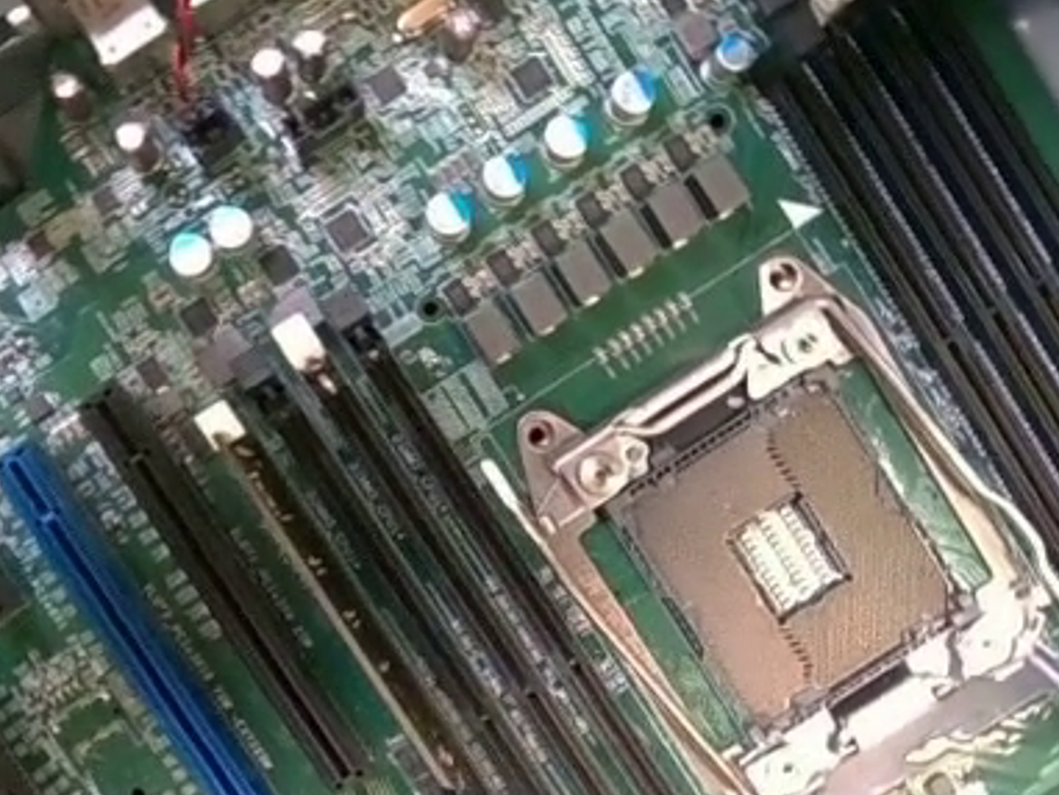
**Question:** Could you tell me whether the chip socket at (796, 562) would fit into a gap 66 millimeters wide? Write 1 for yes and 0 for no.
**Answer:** 1

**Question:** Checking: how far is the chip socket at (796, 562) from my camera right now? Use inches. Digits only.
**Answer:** 8.5

